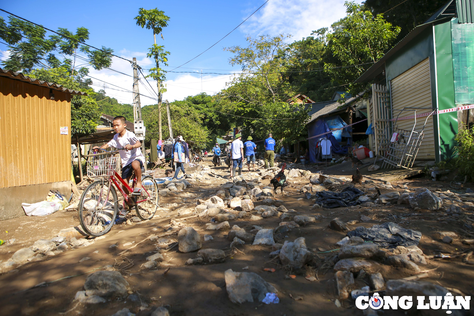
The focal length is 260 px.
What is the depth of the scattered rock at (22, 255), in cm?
302.0
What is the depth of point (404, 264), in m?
2.111
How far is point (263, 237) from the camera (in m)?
2.887
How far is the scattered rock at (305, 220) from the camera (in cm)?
353.7
